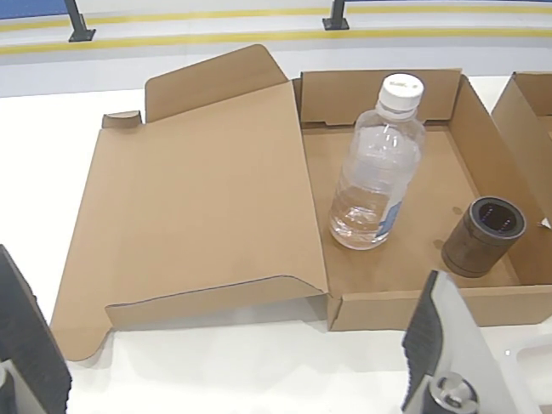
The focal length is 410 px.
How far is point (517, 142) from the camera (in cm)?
49.3
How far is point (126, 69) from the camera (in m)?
2.083
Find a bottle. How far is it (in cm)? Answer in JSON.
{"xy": [386, 148], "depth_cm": 32.5}
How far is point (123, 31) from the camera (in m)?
2.313
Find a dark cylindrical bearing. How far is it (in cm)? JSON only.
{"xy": [492, 223], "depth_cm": 38.4}
